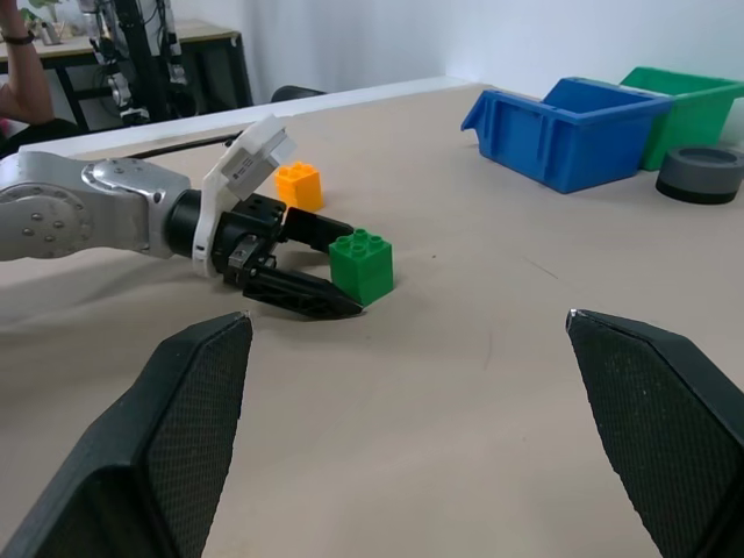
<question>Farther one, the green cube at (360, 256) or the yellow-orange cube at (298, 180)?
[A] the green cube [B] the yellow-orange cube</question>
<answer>[B]</answer>
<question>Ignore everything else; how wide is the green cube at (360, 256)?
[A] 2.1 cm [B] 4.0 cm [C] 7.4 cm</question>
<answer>[B]</answer>
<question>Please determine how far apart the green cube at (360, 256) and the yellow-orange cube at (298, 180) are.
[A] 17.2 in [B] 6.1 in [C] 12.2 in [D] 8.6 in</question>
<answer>[B]</answer>
